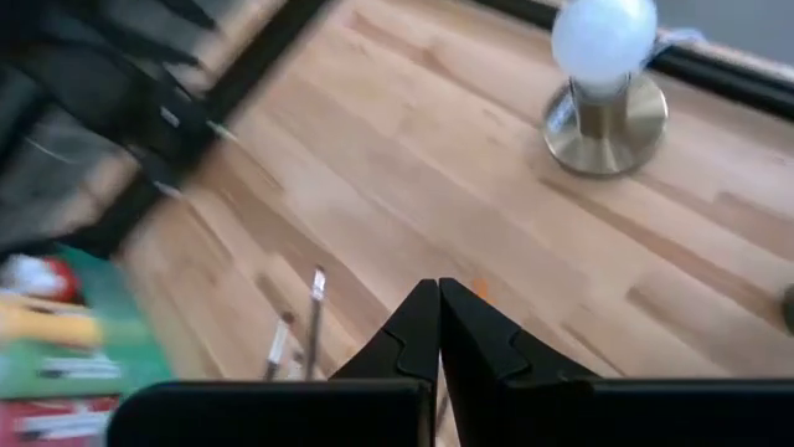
Checking alignment with the thin brush at (318, 286): does the arm go left or right? Reply in plain English. My answer: left.
Project the fingertip-to-thin brush at (318, 286) vector onto the approach axis: how long is it, in m? A rough figure will do. Reply in plain English. About 0.27 m.
